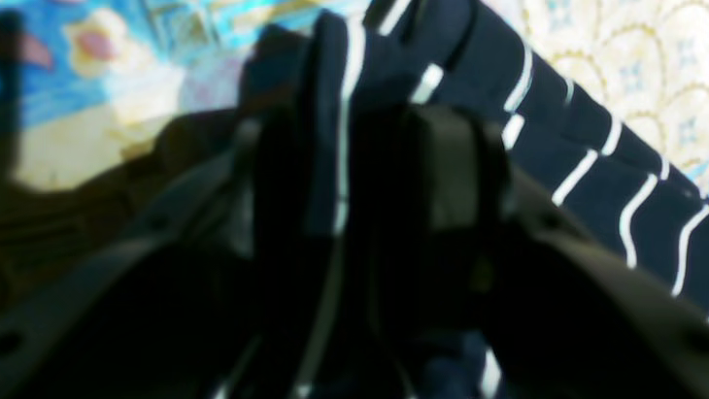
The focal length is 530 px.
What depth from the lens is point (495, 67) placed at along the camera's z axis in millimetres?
128

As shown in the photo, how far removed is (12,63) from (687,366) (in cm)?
11.2

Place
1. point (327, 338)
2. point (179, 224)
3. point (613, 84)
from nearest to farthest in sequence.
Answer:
point (179, 224)
point (327, 338)
point (613, 84)

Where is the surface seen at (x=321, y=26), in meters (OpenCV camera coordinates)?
(-0.007, -0.037, 0.111)

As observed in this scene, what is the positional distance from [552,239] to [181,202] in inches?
2.29

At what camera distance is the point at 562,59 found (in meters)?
0.148

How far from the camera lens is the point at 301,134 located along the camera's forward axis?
106mm

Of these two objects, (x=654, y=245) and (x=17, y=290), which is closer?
(x=17, y=290)

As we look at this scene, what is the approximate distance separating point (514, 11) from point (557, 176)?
0.046 metres

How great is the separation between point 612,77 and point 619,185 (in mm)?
34

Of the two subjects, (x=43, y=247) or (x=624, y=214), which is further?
(x=624, y=214)

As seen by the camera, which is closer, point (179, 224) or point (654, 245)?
point (179, 224)

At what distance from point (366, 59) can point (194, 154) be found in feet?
0.136

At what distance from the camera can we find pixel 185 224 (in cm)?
8.2

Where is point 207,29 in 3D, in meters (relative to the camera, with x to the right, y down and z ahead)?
(-0.030, -0.034, 0.106)

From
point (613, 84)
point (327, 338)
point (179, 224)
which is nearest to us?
point (179, 224)

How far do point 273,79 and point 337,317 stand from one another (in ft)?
0.172

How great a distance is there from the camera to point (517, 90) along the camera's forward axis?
0.434 feet

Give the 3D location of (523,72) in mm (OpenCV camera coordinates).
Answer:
(43, -33, 132)

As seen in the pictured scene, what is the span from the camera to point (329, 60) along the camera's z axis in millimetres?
108

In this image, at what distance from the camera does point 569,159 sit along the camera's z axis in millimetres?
145

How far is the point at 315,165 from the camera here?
0.106 m

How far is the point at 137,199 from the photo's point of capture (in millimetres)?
108
